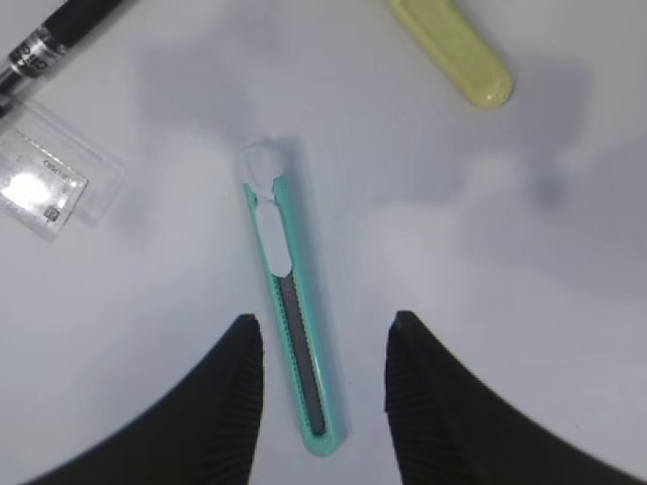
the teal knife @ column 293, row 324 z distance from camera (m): 0.189
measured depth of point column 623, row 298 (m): 0.183
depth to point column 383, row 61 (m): 0.173
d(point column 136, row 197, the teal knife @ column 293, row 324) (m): 0.079
